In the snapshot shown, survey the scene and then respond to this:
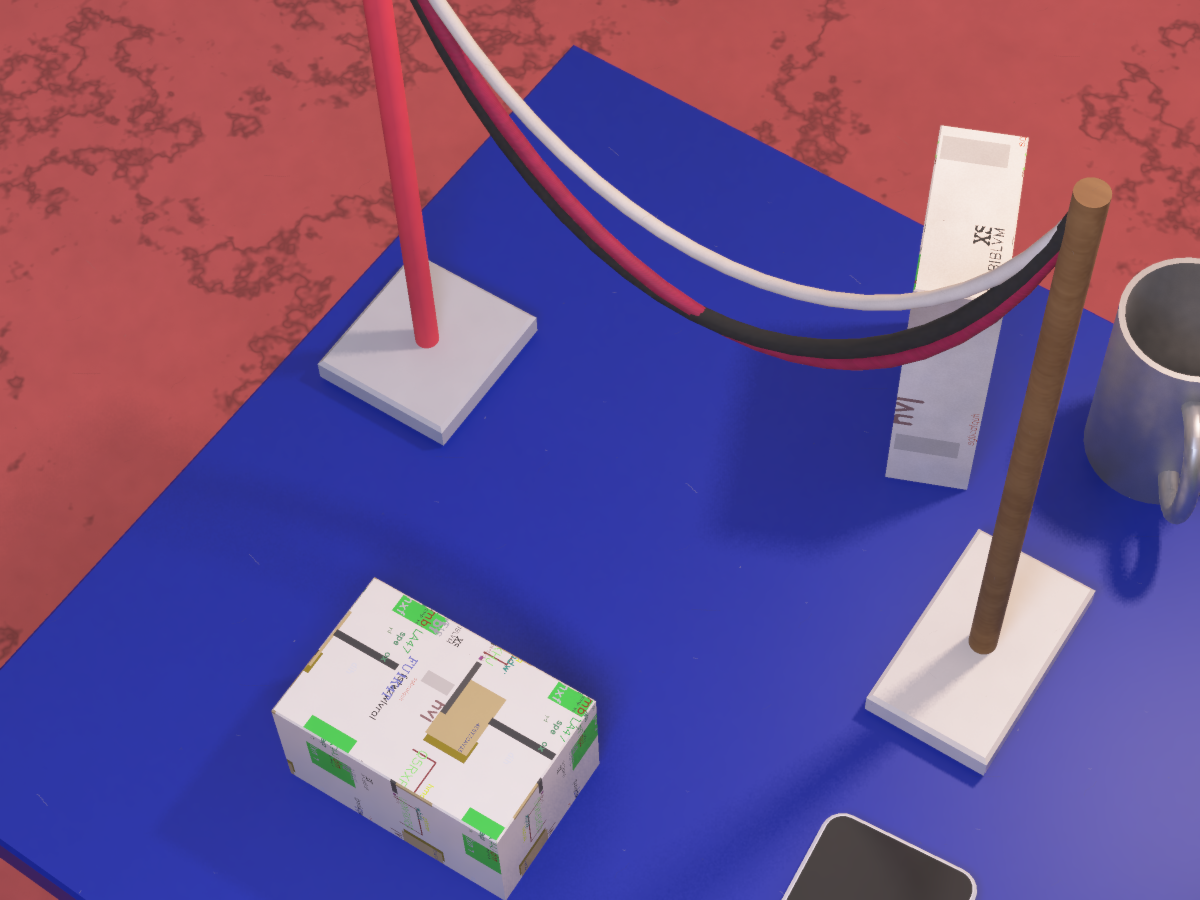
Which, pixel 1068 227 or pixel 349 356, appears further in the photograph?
pixel 349 356

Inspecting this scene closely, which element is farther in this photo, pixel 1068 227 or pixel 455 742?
pixel 455 742

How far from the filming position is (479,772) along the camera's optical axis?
1009 mm

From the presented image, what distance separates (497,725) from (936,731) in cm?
20.1

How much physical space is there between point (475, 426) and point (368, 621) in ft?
0.533

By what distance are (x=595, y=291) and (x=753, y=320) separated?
0.083 m

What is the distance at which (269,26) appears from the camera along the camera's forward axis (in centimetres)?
212.9

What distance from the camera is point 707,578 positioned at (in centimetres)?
113.2

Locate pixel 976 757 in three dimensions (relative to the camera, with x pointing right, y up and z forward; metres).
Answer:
(0.168, -0.137, 1.064)

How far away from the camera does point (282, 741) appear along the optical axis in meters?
1.053

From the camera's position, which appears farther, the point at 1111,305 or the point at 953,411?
the point at 1111,305

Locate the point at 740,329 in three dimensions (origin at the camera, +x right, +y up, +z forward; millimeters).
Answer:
(60, 51, 1009)

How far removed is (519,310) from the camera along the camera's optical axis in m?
1.199

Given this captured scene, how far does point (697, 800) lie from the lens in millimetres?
1071

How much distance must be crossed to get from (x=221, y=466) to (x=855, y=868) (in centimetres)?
36.9

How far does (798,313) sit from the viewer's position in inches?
47.73

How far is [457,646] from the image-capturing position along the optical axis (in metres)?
1.041
